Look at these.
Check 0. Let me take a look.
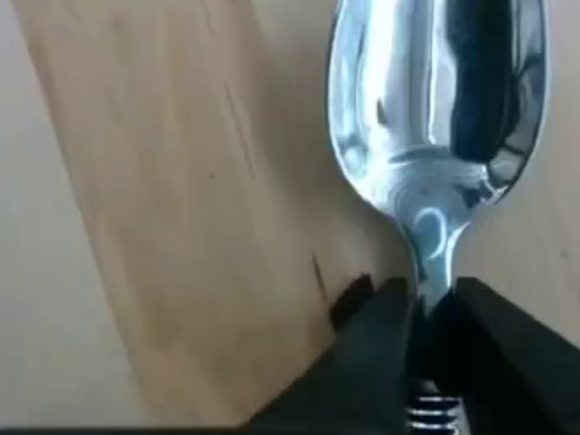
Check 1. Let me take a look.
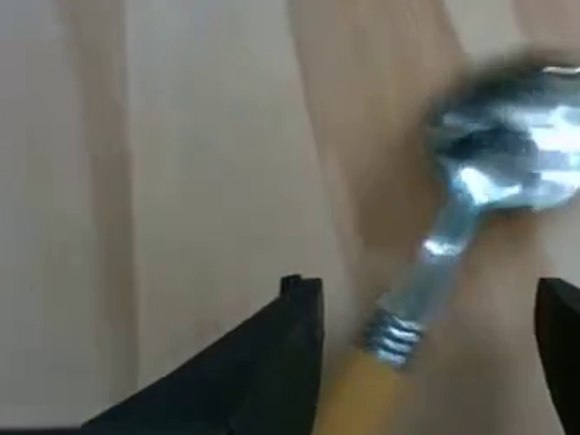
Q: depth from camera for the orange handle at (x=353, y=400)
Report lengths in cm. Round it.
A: 11 centimeters
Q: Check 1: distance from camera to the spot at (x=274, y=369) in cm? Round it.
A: 7 centimeters
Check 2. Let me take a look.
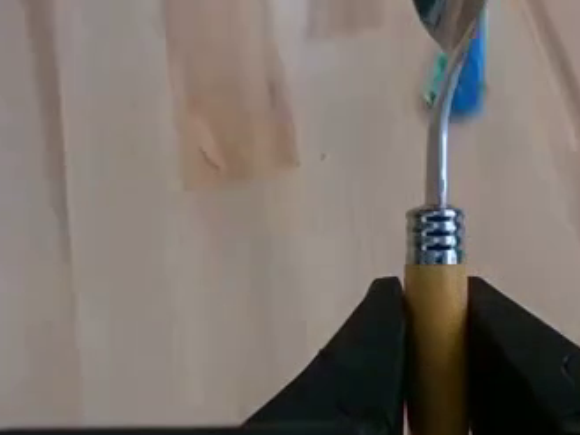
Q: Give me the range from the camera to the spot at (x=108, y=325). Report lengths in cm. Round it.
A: 21 centimeters
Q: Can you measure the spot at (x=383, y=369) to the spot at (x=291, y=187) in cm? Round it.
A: 14 centimeters
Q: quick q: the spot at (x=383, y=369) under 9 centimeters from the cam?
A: yes
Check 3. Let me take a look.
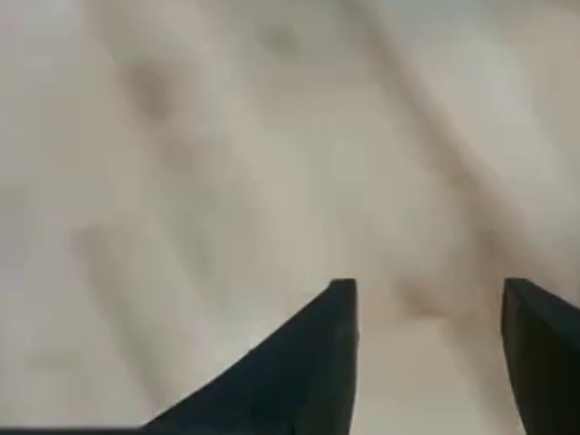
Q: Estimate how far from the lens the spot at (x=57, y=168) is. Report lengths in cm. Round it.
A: 29 centimeters
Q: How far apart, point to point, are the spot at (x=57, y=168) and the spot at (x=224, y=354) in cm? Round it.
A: 12 centimeters
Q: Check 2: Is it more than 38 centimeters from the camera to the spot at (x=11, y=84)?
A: no
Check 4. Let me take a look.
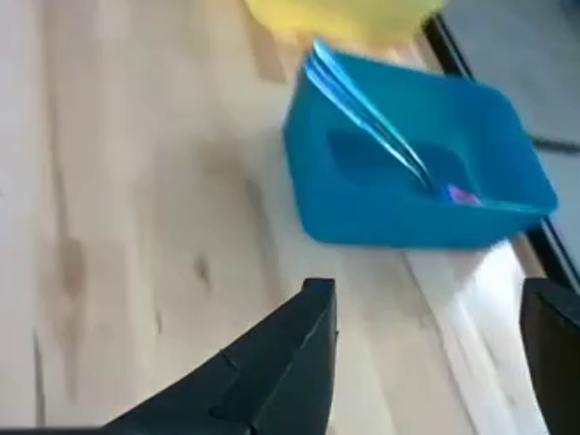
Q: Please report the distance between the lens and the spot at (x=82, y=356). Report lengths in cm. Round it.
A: 29 centimeters
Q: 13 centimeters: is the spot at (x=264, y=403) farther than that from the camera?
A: no
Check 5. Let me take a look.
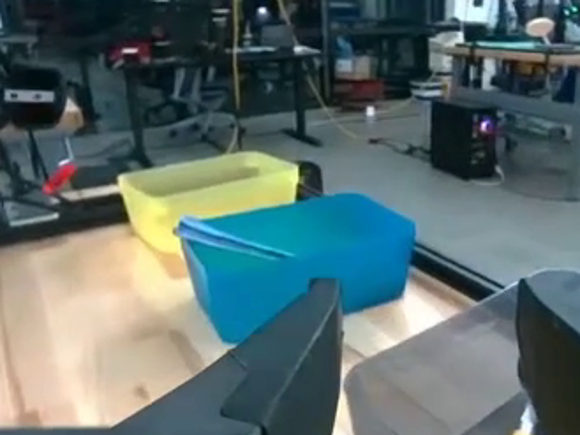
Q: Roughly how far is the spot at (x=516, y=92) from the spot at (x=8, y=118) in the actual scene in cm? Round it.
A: 366 centimeters
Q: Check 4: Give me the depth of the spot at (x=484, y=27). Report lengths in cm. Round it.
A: 257 centimeters
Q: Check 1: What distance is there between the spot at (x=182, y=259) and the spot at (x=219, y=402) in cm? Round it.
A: 7 centimeters
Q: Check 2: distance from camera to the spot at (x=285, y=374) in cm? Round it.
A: 19 centimeters
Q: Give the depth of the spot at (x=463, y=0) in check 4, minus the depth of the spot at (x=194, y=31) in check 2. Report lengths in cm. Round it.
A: 240 centimeters
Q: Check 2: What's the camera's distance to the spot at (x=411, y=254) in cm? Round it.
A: 9 centimeters
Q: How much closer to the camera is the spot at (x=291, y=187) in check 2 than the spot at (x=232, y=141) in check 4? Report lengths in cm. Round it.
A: 20 centimeters
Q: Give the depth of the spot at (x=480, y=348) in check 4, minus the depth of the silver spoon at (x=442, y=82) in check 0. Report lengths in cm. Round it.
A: 29 centimeters
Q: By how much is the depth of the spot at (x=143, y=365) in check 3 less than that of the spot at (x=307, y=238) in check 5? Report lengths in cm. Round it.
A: 31 centimeters
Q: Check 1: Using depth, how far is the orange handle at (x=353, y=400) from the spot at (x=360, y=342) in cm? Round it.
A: 1 centimeter
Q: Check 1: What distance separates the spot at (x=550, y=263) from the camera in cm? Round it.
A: 12 centimeters
